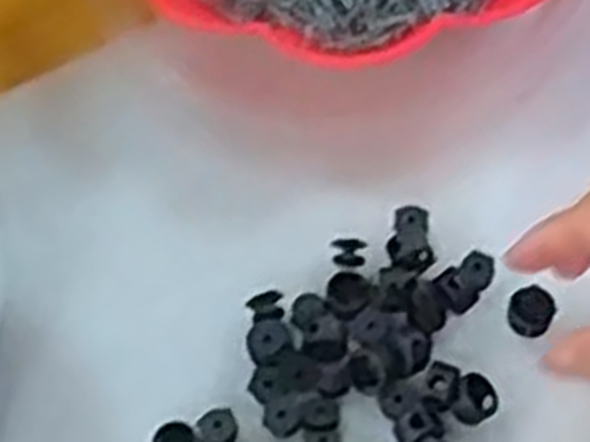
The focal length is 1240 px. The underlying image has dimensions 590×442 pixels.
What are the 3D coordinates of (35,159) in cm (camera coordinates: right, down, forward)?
(-11.1, -2.6, 53.8)

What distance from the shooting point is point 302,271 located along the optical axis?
1.630ft

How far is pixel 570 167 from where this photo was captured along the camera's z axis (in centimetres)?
51.3

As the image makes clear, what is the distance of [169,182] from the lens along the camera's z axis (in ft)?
1.73

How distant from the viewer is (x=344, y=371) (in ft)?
1.55

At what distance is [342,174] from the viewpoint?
20.50 inches

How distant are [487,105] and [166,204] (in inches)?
5.65

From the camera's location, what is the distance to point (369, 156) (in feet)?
1.71

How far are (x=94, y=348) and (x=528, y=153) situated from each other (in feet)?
0.64

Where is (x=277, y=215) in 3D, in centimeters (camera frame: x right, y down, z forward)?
(-0.7, -0.2, 51.3)

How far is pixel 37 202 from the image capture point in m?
0.53

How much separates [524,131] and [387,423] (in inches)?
5.66

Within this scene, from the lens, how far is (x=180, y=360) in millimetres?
486

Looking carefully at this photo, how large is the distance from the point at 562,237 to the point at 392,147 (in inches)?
4.42

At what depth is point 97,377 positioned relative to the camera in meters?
0.49

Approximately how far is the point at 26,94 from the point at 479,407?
0.798ft

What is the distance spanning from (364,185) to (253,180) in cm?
4.7

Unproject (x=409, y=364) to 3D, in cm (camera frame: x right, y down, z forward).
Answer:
(4.3, 5.4, 46.9)
